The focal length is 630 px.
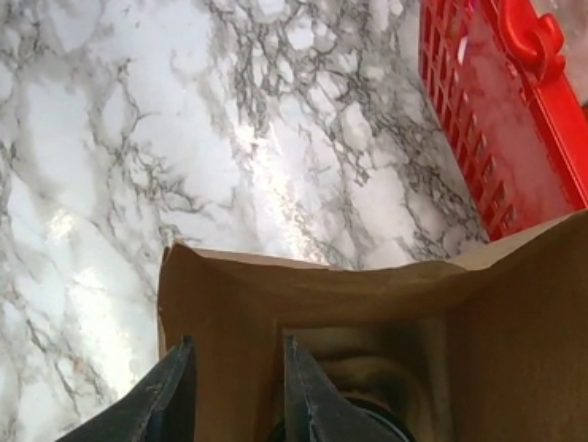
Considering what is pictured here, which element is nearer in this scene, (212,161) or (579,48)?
(579,48)

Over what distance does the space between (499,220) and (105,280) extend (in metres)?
0.295

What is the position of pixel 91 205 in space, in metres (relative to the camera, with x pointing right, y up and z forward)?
(-0.165, 0.012, 0.502)

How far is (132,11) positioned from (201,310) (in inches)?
16.59

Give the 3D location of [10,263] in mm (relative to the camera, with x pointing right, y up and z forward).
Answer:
(-230, -34, 493)

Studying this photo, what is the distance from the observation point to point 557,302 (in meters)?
0.203

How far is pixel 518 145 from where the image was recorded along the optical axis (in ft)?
1.065

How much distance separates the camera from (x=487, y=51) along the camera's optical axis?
1.066 ft

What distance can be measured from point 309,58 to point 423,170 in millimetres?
133

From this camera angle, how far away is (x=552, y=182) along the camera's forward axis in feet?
0.972

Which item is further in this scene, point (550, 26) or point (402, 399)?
point (402, 399)

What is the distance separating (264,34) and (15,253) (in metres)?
0.273

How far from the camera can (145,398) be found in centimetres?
10.3

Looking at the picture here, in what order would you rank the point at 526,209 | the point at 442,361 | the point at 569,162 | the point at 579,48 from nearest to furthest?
the point at 569,162 → the point at 579,48 → the point at 526,209 → the point at 442,361

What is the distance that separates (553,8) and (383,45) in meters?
0.206

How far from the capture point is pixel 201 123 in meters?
0.515

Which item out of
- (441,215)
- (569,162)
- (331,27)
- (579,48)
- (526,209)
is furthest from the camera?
(331,27)

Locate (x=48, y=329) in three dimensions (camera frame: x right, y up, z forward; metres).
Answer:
(-0.194, -0.086, 0.478)

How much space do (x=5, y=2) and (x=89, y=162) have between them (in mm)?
175

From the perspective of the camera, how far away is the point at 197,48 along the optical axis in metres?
0.532

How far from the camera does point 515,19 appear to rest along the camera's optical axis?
256 millimetres

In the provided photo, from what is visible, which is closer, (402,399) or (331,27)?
(402,399)

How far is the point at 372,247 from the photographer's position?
0.481 metres
